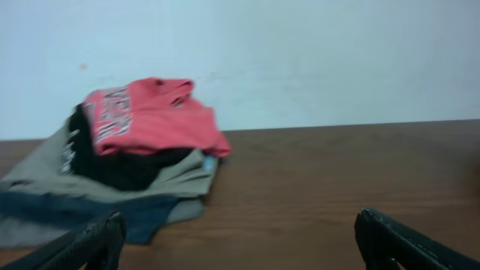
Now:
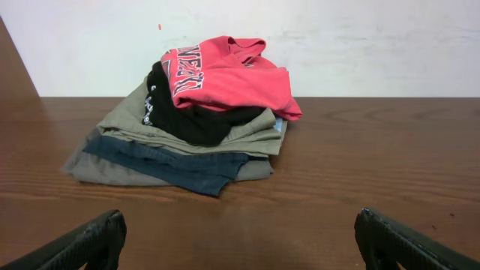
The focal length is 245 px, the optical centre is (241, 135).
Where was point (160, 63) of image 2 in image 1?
[82, 105]
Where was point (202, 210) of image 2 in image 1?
[130, 261]
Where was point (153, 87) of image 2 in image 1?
[76, 131]
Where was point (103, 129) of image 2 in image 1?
[9, 184]
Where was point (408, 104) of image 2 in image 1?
[324, 133]
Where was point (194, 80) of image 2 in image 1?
[120, 125]
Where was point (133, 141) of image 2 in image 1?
[48, 194]
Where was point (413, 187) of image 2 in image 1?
[328, 209]
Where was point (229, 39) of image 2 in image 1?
[158, 80]
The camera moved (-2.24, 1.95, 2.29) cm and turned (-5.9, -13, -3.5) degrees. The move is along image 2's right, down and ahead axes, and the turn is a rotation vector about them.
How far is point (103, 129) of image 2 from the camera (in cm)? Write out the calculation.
In image 1: (9, 184)
Lens distortion: small
Corrected for the turn = (9, 184) rotated by (5.9, 13, 3.5) degrees = (97, 142)
Parallax in y = 142 - 129 = 13 px
Pixels from centre = 142 - 135 = 7 px
Depth = (focal length · move down - pixels from centre · move ahead) / parallax = (245 · 1.95 - 7 · 2.29) / 13 = (477.75 - 16.03) / 13 = 461.72 / 13 = 35.5 cm
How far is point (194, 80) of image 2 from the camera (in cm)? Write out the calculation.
In image 1: (120, 125)
Lens distortion: small
Corrected for the turn = (120, 125) rotated by (5.9, 13, 3.5) degrees = (184, 96)
Parallax in y = 96 - 80 = 16 px
Pixels from centre = 96 - 135 = -39 px
Depth = (focal length · move down - pixels from centre · move ahead) / parallax = (245 · 1.95 - (-39) · 2.29) / 16 = (477.75 - (-89.31)) / 16 = 567.06 / 16 = 35.4 cm
